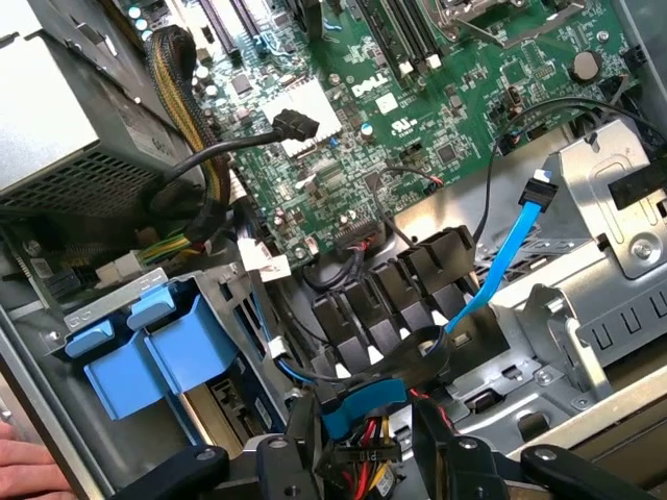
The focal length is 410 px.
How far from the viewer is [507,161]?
0.320 meters

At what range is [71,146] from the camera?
0.150 m

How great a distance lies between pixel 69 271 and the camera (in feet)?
0.576

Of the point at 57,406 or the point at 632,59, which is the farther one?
the point at 632,59

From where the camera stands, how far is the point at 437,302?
0.231 meters

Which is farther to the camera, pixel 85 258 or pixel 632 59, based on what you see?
pixel 632 59

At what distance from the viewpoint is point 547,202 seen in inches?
7.85

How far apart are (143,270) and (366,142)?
0.176 meters

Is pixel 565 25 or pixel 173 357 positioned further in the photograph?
pixel 565 25

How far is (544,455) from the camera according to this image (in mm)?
91

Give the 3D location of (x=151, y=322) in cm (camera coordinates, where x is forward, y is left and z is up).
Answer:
(15.3, 6.8, -2.5)

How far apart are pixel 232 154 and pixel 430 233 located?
0.532 ft

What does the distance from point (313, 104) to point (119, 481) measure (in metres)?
0.245

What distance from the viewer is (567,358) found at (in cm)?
19.0

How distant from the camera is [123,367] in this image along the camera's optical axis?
165 millimetres

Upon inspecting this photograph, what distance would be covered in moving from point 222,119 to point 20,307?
18.5 centimetres

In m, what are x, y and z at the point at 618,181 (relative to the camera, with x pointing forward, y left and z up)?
(0.207, -0.146, 0.037)

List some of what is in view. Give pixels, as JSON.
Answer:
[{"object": "wire plug", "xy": [361, 454]}]
